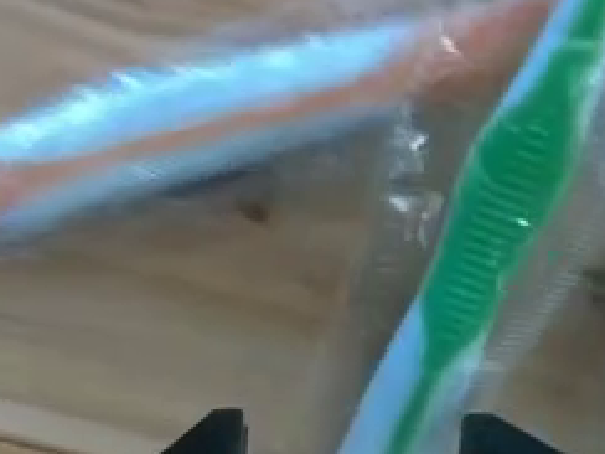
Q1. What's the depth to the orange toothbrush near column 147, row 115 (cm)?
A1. 10.8 centimetres

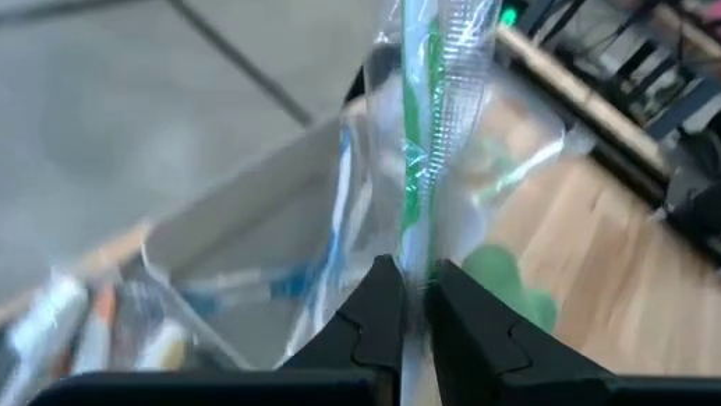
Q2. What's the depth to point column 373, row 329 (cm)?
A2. 7.0 centimetres

